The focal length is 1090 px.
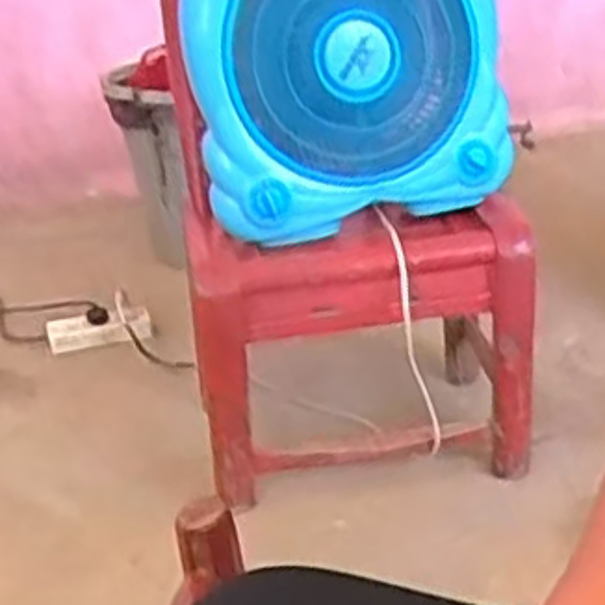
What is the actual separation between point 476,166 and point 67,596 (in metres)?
0.651

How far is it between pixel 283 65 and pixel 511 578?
0.613 metres

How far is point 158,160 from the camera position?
1.817m

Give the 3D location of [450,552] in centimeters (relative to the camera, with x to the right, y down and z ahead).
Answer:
(16.0, 27.1, 116.4)

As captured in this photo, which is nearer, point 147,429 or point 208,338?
point 208,338

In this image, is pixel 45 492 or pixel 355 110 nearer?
pixel 355 110

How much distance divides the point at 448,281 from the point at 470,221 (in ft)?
0.298

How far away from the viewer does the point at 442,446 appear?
4.173 feet

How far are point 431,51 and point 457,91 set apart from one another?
2.27 inches

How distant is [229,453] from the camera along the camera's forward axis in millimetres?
1252

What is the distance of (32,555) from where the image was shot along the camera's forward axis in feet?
4.127

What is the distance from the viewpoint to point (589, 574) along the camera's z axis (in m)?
0.283

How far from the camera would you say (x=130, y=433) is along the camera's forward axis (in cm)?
145.7

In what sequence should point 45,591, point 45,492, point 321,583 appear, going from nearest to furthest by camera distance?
point 321,583, point 45,591, point 45,492

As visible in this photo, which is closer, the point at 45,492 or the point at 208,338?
the point at 208,338

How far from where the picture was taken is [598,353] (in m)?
1.557

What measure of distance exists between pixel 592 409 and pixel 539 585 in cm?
35.0

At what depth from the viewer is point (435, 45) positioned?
123.6 centimetres

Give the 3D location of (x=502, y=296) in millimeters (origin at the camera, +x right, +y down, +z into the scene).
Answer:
(223, -8, 1216)

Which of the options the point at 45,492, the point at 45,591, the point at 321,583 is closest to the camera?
the point at 321,583

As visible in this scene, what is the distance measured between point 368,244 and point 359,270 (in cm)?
5.9

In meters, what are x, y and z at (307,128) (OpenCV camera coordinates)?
(0.008, -0.183, 1.199)

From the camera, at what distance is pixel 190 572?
62.6cm
